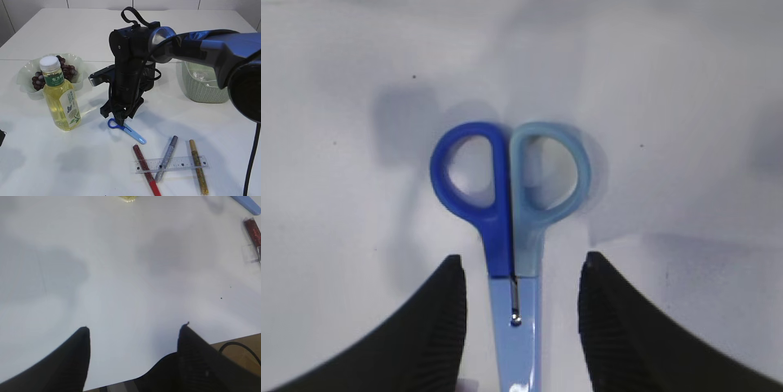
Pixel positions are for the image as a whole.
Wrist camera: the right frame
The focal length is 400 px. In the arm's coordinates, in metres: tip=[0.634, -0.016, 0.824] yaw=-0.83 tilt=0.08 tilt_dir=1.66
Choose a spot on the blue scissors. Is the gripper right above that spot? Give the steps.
Blue scissors: at (510, 204)
Where the gripper would land: (522, 236)
Error right in the picture ≈ -0.005 m
Error up in the picture ≈ 0.010 m
Picture right, in the arm's axes = (cos(yaw), sin(yaw)) = (cos(-0.83), sin(-0.83)) = (0.675, -0.738)
Picture up, in the arm's axes = (-sin(yaw), cos(yaw)) = (0.738, 0.675)
Move = error right × picture right + error up × picture up = -0.005 × (0.675, -0.738) + 0.010 × (0.738, 0.675) = (0.004, 0.010) m
Goal = tip + move = (0.634, -0.016) + (0.004, 0.010) = (0.638, -0.006) m
Length of the move = √(0.004² + 0.010²) = 0.011 m
Lined up (within 0.02 m)? 0.011 < 0.02, so yes
